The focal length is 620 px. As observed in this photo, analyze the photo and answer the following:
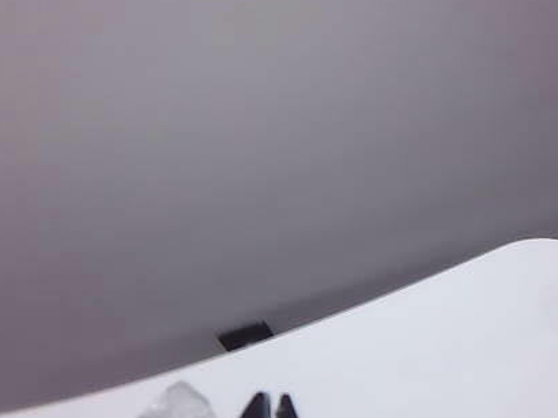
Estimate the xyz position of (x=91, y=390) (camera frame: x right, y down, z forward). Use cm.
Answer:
(-32.8, 31.8, 115.8)

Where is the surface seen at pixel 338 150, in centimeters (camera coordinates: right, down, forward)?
(7.8, -7.7, 80.6)

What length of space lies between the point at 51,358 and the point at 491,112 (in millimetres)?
831

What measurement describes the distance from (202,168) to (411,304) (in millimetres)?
422

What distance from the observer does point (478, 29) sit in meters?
0.692

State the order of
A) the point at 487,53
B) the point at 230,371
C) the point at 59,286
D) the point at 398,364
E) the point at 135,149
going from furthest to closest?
the point at 59,286, the point at 135,149, the point at 487,53, the point at 230,371, the point at 398,364

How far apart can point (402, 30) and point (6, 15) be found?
0.467m

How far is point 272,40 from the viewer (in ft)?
2.382

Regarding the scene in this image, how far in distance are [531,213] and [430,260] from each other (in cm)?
16.0

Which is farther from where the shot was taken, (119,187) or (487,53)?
(119,187)

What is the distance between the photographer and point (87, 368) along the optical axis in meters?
1.120

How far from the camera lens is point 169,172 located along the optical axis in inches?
33.50

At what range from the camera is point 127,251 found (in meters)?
0.944

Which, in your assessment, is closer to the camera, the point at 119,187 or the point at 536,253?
the point at 536,253

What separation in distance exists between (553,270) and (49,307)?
2.681 ft

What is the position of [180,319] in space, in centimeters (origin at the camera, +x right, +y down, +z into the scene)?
(-15.7, 17.5, 102.6)

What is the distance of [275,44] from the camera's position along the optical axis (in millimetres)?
728

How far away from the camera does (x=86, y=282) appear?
0.992 metres

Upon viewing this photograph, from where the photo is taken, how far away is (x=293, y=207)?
34.17 inches

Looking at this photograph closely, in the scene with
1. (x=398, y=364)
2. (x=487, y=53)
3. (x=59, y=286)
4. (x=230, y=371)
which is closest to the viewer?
(x=398, y=364)

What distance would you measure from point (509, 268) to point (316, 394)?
0.178 m

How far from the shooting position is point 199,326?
1032mm

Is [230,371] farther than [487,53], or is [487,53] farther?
[487,53]
